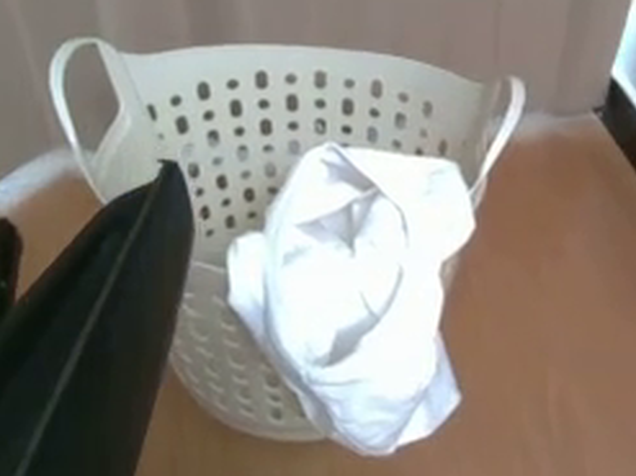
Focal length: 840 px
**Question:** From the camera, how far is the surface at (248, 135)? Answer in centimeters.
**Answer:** 106.2 centimeters

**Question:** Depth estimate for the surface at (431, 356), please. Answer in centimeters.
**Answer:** 66.5 centimeters

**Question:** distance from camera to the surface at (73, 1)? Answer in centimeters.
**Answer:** 112.7 centimeters

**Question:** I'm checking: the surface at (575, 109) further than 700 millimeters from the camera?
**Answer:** yes

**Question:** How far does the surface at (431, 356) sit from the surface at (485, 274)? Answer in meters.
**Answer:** 0.526 meters

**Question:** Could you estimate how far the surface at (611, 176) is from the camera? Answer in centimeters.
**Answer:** 132.4 centimeters

